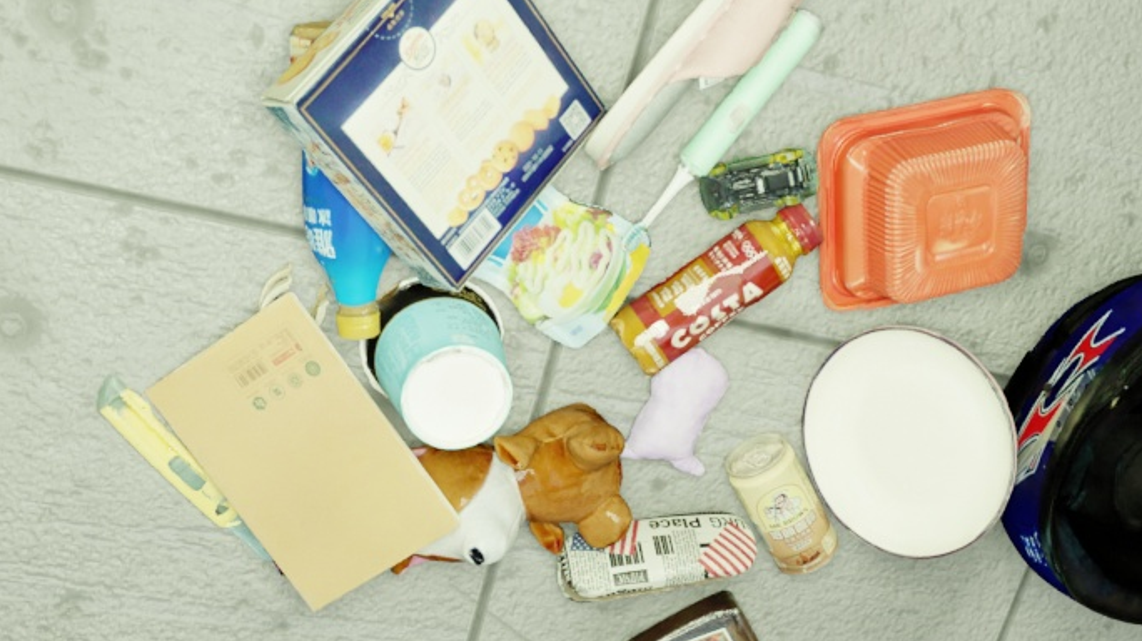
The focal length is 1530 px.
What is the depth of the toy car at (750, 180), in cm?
117.3
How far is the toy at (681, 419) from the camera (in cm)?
123.2
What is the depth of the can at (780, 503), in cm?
128.3
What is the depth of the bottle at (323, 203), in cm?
106.5
